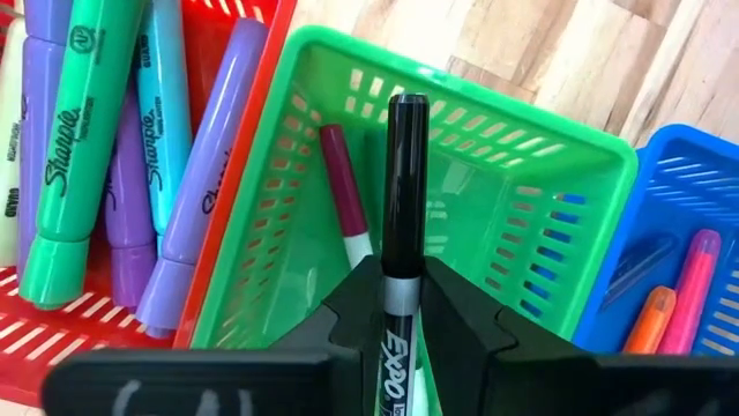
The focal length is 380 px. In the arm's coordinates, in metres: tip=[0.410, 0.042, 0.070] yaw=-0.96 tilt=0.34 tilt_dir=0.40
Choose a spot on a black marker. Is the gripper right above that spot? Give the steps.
Black marker: at (404, 197)
Going straight down, the gripper lands at: (407, 277)
Offset right in the picture: about -0.003 m
Offset up in the picture: about 0.023 m
Picture right, in the arm's axes = (cos(yaw), sin(yaw)) = (cos(-0.96), sin(-0.96)) = (0.574, -0.819)
Picture up, in the arm's axes = (-sin(yaw), cos(yaw)) = (0.819, 0.574)
Move = offset right * picture right + offset up * picture up = -0.003 * (0.574, -0.819) + 0.023 * (0.819, 0.574) = (0.017, 0.016) m
New position = tip + move = (0.410, 0.042) + (0.017, 0.016) = (0.427, 0.058) m
Length of the move = sqrt(0.017^2 + 0.016^2) = 0.023 m
Lined up (within 0.02 m)? 0.023 >= 0.02, so no
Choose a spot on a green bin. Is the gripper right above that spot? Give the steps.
Green bin: at (543, 186)
Going straight down, the gripper lands at: (407, 277)
Offset right in the picture: about 0.060 m
Offset up in the picture: about 0.028 m
Picture right, in the arm's axes = (cos(yaw), sin(yaw)) = (cos(-0.96), sin(-0.96)) = (0.574, -0.819)
Picture up, in the arm's axes = (-sin(yaw), cos(yaw)) = (0.819, 0.574)
Move = offset right * picture right + offset up * picture up = 0.060 * (0.574, -0.819) + 0.028 * (0.819, 0.574) = (0.057, -0.033) m
New position = tip + move = (0.410, 0.042) + (0.057, -0.033) = (0.467, 0.009) m
Length of the move = sqrt(0.057^2 + (-0.033)^2) = 0.066 m
Lined up (within 0.02 m)? 0.066 >= 0.02, so no
